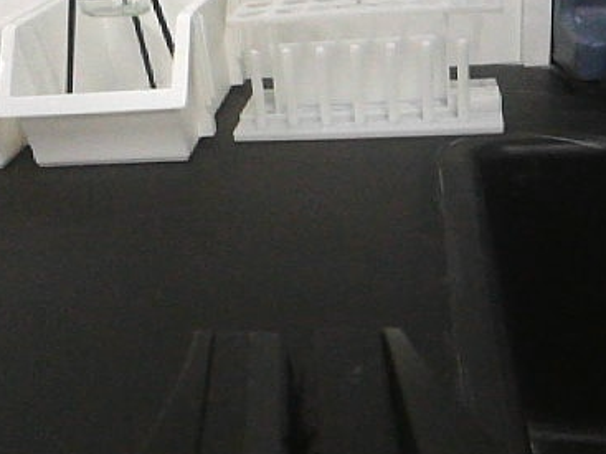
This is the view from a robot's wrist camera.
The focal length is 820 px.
**Question:** Range to pixel [61, 134], in inches?
**Answer:** 26.1 inches.

**Question:** depth of pixel [217, 212]
(Unit: inches)
**Answer:** 22.9 inches.

**Question:** Identify whichever of pixel [179, 281] and pixel [370, 137] lies farther from the camera.
**Answer:** Pixel [370, 137].

**Question:** Is the camera more than 10 inches away from pixel [255, 111]? Yes or no?
**Answer:** Yes.

**Question:** Depth-wise, pixel [238, 264] or pixel [144, 65]: which comes first?
**Answer:** Pixel [238, 264].

**Question:** Find the distance between pixel [255, 111] and pixel [179, 281]. (Unit: inches)
**Answer:** 9.5 inches.

